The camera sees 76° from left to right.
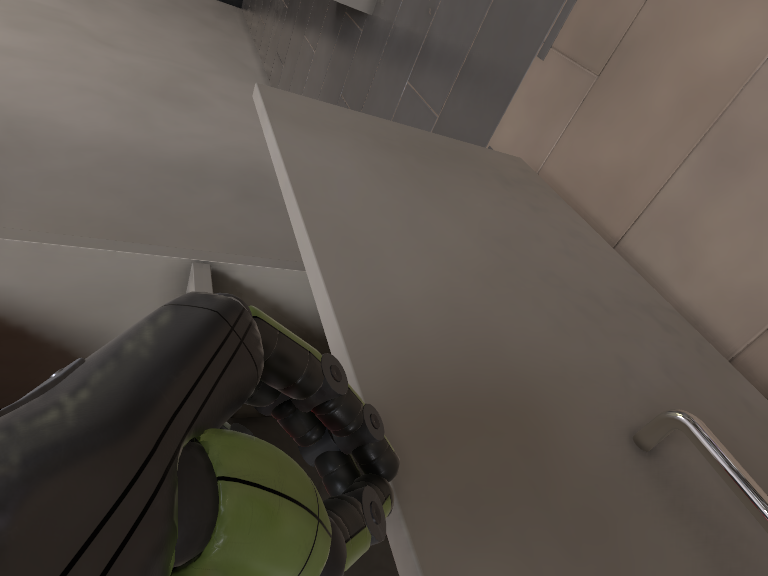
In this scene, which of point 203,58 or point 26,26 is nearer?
point 26,26

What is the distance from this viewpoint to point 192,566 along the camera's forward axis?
0.088 metres

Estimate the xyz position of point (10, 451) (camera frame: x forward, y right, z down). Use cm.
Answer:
(6.9, -5.2, 2.3)

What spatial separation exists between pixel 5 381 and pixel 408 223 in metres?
0.667

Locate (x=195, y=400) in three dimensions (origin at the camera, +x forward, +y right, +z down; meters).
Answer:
(0.098, -0.037, 0.022)

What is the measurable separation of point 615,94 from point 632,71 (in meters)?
0.034

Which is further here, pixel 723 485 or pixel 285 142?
pixel 285 142

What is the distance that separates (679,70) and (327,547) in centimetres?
70.7

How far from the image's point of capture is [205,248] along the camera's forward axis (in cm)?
131.4

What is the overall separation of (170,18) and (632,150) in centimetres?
278.7

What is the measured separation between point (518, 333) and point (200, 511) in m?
0.299

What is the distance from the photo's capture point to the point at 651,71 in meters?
0.645

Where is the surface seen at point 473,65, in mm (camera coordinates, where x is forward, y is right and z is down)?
(987, 179, -445)

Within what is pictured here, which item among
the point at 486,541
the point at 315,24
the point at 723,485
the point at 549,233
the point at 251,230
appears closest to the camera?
the point at 486,541

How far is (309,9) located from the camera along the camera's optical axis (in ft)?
6.557

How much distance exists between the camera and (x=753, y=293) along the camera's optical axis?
1.705 feet

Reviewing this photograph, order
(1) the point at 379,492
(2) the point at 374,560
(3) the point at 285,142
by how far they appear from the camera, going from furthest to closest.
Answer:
(2) the point at 374,560 → (3) the point at 285,142 → (1) the point at 379,492

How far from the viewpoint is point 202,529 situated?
8.7cm

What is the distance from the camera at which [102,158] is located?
4.738ft

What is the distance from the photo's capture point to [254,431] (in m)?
0.936

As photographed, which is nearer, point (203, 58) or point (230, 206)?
point (230, 206)

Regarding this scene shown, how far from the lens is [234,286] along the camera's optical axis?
727 millimetres

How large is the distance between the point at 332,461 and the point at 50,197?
1.360m
